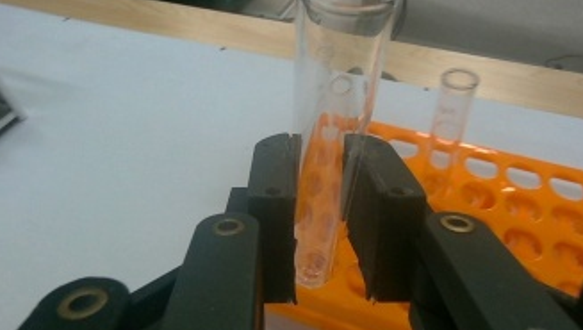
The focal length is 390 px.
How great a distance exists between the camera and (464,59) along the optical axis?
1.314 feet

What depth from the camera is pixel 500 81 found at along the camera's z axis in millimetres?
376

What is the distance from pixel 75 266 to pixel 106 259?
0.059ft

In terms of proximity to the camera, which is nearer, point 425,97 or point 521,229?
point 521,229

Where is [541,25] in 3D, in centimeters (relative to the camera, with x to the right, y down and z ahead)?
(108.8, -60.6, 168.6)

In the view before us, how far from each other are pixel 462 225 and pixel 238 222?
4.4 cm

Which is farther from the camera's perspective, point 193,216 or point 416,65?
point 416,65

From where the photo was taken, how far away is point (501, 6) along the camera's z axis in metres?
1.81

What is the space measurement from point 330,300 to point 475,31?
1796 mm

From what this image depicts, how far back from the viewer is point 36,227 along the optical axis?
252 millimetres

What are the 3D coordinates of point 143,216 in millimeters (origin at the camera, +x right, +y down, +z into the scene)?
(-98, 34, 256)

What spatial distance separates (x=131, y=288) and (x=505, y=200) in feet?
0.70

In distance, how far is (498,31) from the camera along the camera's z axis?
65.37 inches

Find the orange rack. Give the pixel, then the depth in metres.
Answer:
[539, 232], 0.188 metres

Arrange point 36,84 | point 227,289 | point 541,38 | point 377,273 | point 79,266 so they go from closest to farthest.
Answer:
point 227,289, point 377,273, point 79,266, point 36,84, point 541,38

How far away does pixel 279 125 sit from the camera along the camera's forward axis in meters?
0.31

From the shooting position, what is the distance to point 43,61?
1.250ft

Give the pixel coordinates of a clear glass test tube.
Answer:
[334, 91]

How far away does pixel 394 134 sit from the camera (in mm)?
234
